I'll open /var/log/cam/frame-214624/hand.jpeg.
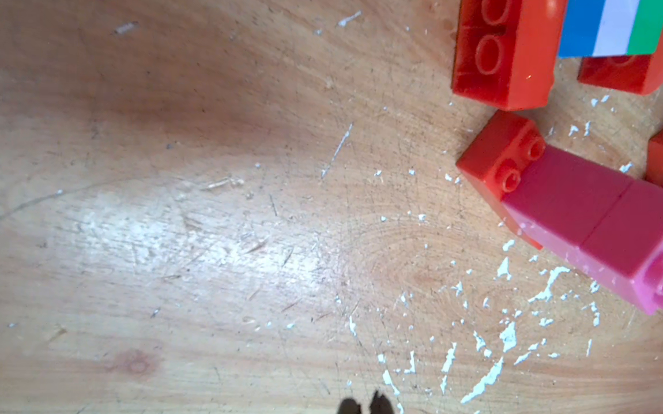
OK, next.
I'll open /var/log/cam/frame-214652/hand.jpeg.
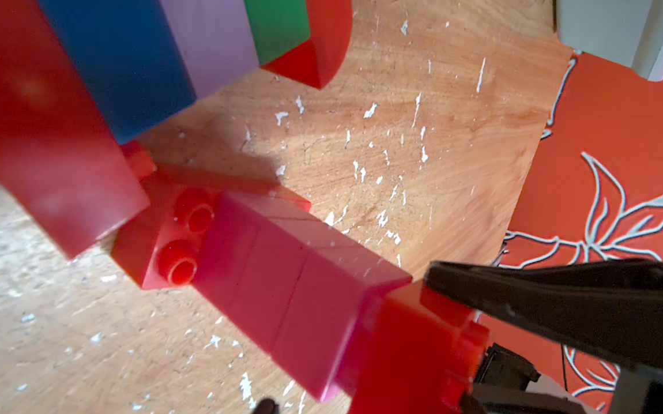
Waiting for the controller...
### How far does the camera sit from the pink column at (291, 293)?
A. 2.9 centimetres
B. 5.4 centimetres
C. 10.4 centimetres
C

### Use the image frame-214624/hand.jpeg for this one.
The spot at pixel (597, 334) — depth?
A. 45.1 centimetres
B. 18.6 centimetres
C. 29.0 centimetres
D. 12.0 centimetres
C

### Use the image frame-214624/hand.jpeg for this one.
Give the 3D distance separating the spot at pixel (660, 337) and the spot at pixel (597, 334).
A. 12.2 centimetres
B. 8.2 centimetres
A

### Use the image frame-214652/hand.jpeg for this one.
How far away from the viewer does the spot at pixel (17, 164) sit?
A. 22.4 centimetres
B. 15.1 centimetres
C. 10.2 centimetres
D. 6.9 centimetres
D

